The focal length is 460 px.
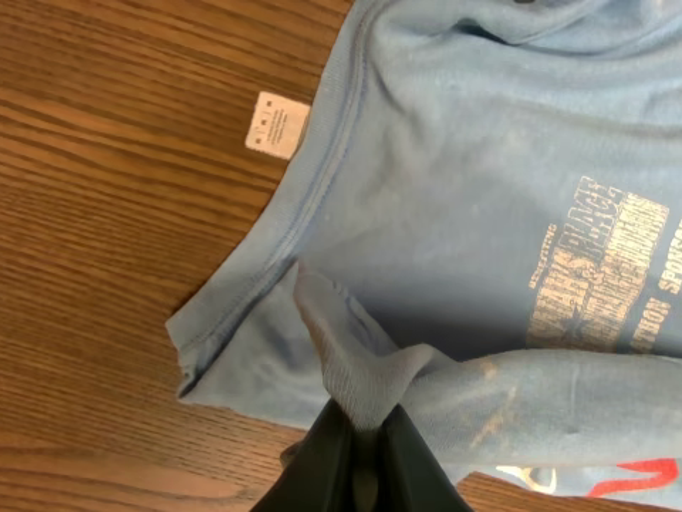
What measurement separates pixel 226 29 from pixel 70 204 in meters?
0.108

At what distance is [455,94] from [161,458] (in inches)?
9.10

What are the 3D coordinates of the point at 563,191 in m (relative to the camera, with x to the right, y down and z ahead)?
(0.108, -0.032, 0.218)

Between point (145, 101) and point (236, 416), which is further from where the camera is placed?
point (236, 416)

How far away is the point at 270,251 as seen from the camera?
0.221 metres

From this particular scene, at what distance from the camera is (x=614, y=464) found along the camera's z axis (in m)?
0.211

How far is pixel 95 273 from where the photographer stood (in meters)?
0.225

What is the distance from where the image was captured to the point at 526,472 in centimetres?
22.6

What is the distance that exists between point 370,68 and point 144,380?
0.185m

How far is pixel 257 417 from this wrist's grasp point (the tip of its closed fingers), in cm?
14.7

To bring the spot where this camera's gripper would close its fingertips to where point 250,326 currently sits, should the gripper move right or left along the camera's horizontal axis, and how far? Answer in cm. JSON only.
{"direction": "left", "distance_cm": 4.7}

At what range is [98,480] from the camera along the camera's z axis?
240mm

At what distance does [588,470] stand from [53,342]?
27.4 cm

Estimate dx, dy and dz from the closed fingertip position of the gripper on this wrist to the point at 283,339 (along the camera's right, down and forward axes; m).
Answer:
(-0.032, 0.005, 0.124)

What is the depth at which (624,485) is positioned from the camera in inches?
9.15

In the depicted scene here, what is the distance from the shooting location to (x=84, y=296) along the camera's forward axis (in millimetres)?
226

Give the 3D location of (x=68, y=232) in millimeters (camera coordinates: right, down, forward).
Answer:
(-127, -11, 222)

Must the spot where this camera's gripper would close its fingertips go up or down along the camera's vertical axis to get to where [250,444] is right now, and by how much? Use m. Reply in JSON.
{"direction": "down", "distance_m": 0.062}

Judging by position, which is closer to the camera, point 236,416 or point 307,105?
point 307,105

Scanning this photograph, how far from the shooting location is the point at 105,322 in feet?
0.750

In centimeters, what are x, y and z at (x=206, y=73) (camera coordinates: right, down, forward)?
(-6.0, -8.3, 21.2)

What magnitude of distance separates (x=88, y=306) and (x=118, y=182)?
0.201 feet

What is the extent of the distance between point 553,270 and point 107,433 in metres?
0.238

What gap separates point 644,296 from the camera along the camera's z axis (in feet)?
0.740
